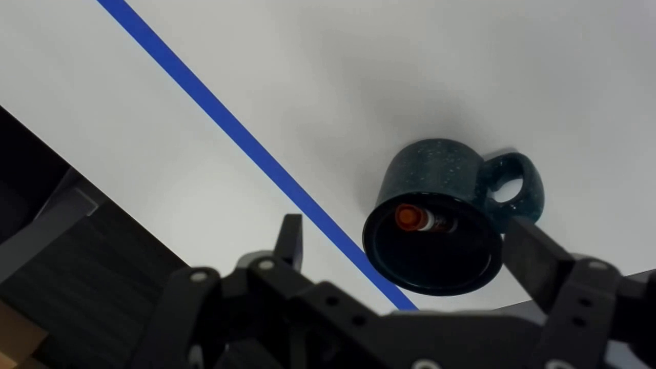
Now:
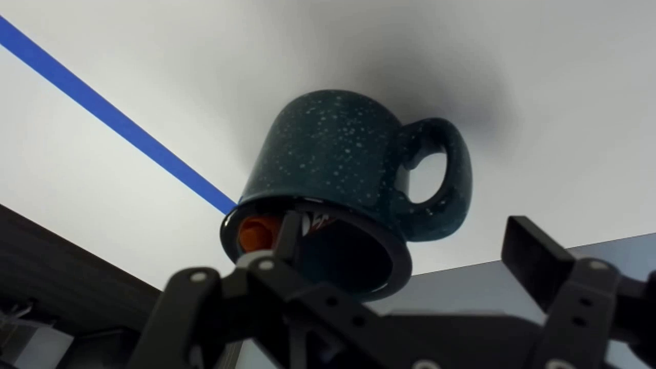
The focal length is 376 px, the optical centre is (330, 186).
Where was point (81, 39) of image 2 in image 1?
[267, 116]
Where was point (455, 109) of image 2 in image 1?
[525, 148]
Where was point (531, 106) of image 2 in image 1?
[584, 142]
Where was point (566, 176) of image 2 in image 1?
[625, 199]
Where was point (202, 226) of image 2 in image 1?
[317, 260]
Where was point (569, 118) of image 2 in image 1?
[616, 150]
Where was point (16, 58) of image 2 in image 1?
[220, 131]
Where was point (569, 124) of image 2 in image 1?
[617, 155]
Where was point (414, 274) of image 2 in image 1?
[501, 305]
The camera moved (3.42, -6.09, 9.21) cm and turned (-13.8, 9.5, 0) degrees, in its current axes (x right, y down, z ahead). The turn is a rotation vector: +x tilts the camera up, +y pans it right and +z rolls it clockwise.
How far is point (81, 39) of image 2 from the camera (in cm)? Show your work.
Match in image 1: (267, 116)
Lens distortion: small
Without the rotation = (267, 116) rotated by (13.8, -9.5, 0) degrees = (192, 10)
Shift in x = 192 - 81 = 111 px
Pixels from centre = 192 - 330 = -138 px
Depth = (focal length * move right - pixels from centre * move ahead) / shift = (376 * 3.42 - (-138) * 9.21) / 111 = (1285.92 - (-1270.98)) / 111 = 2556.9 / 111 = 23.0 cm
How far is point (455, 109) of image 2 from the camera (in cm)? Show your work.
Match in image 1: (525, 148)
Lens distortion: small
Without the rotation = (525, 148) rotated by (13.8, -9.5, 0) degrees = (459, 58)
Shift in y = 58 - 109 = -51 px
Pixels from centre = 58 - 186 = -128 px
Depth = (focal length * move down - pixels from centre * move ahead) / shift = (376 * (-6.09) - (-128) * 9.21) / (-51) = (-2289.84 - (-1178.88)) / (-51) = -1110.96 / (-51) = 21.8 cm
